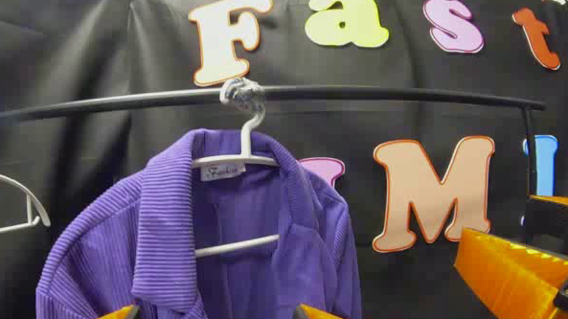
Query: which one closer to camera, the black rail located at (238,98) or the spot at (170,307)?
Result: The spot at (170,307) is closer to the camera.
Query: which one closer to camera, the spot at (99,269) or the spot at (245,245)?
Result: The spot at (99,269) is closer to the camera.
Query: which one closer to camera, the spot at (284,275) or the spot at (337,202)?
Result: The spot at (284,275) is closer to the camera.
Query: Can you measure the black rail located at (238,98) to the spot at (245,245)?
Result: That's roughly 0.162 meters.
Query: From this vantage point, how far off is the spot at (75,175)?
Result: Somewhere near 0.619 meters.
Query: Less than 0.3 meters from the camera: is that where the spot at (443,206) is?
Result: no
